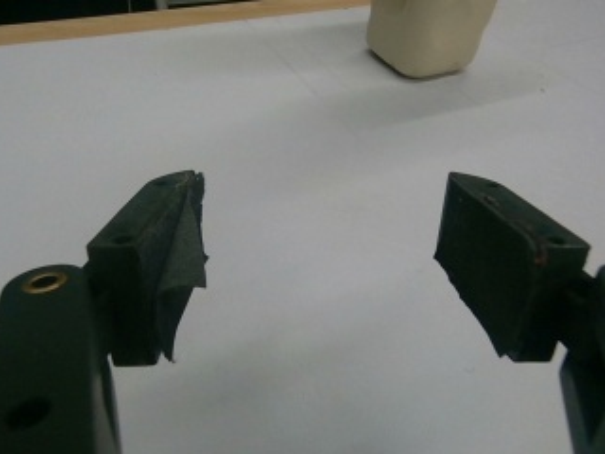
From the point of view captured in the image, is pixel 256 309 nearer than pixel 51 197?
Yes

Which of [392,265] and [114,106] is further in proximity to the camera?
[114,106]

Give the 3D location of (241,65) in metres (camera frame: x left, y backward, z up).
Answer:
(0.053, -0.351, 0.138)

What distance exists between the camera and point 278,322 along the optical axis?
186mm

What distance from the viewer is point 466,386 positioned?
0.173m

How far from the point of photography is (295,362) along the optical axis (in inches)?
6.86

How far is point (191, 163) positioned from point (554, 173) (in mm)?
244

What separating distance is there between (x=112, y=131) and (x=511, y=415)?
277mm

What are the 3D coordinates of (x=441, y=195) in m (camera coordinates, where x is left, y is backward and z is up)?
(-0.086, -0.255, 0.019)

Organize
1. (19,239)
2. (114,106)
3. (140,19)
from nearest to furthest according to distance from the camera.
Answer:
(19,239)
(114,106)
(140,19)

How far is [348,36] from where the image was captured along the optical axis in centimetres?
40.5

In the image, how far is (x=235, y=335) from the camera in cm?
18.0

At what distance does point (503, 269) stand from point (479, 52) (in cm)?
39.1

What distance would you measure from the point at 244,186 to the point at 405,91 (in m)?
0.176

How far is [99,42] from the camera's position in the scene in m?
0.359

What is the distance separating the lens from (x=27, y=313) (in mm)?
65

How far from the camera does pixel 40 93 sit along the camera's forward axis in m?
0.297

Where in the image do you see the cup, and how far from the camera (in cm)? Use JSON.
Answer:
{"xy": [430, 36], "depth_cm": 32.1}
